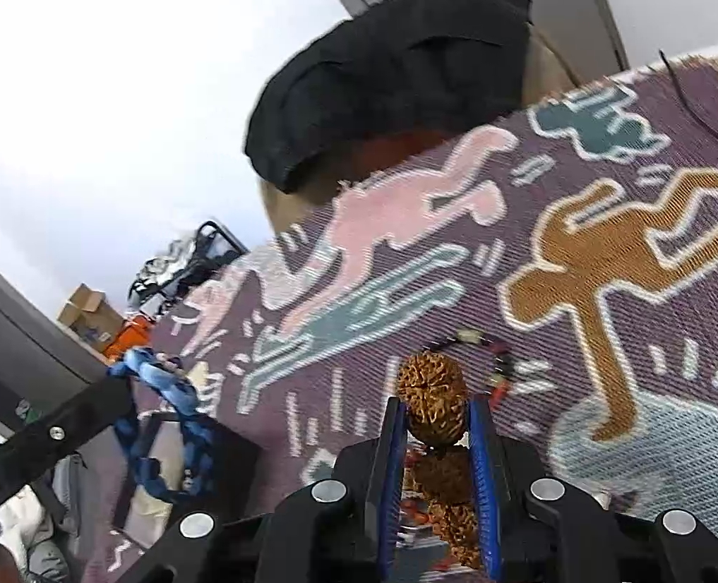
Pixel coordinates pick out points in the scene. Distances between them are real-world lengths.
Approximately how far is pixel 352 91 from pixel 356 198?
0.817 feet

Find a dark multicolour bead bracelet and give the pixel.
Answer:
(493, 363)

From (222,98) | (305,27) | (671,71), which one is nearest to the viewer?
(671,71)

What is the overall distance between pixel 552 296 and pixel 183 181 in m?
1.953

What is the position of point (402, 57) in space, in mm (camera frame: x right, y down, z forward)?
(52, -342, 568)

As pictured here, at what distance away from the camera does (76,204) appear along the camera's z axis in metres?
1.954

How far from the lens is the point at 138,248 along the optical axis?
214.3 cm

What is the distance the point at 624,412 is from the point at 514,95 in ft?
1.553

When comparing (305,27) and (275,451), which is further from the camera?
(305,27)

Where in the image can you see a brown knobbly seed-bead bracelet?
[433, 387]

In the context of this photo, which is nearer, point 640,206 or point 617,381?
point 617,381

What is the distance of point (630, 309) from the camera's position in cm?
21.2

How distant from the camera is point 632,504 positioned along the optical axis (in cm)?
15.0

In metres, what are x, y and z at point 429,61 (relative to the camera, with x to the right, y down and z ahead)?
(0.088, -0.325, 0.547)

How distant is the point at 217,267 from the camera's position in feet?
6.439

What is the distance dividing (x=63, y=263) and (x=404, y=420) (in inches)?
110.76

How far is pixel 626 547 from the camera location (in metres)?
0.058

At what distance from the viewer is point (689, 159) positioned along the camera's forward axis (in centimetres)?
24.5

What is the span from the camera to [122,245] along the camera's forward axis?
2137 millimetres
